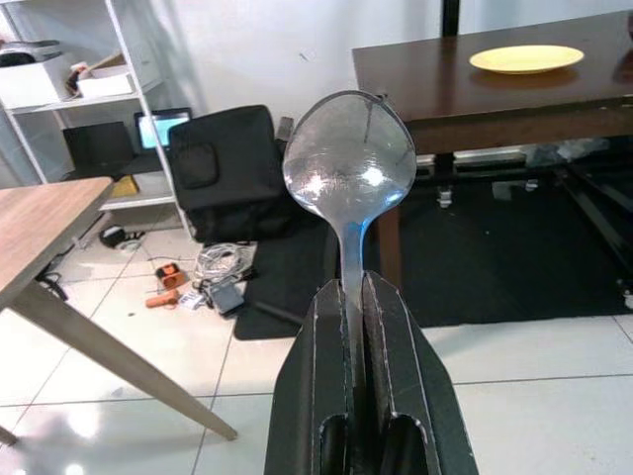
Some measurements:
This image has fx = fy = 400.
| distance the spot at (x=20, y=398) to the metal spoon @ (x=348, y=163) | 1.32 metres. |
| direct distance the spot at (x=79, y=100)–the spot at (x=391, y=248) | 1.18 metres. |
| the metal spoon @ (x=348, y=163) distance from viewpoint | 0.13 metres. |
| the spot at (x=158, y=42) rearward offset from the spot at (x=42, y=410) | 0.41 metres. |
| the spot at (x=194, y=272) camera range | 1.39 metres. |
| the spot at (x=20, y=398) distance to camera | 1.08 metres. |
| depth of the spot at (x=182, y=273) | 1.35 metres. |
